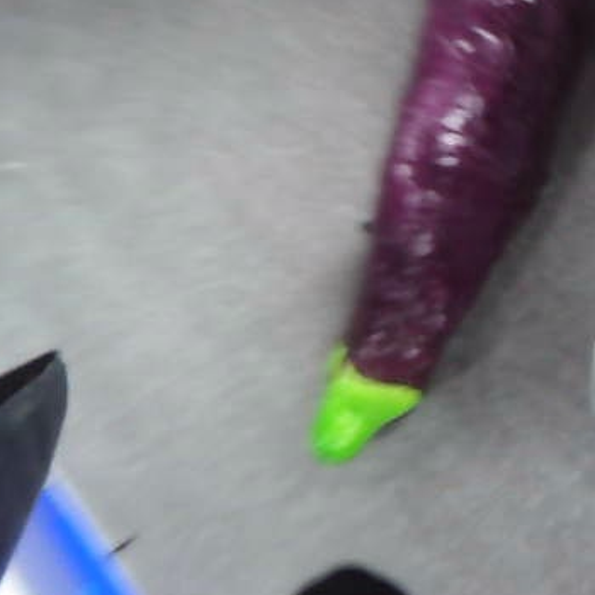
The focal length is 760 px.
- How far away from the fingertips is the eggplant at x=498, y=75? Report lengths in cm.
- Approximately 6.6 centimetres
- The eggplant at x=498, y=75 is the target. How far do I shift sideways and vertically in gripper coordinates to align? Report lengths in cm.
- Right: 3.1 centimetres; up: 4.5 centimetres
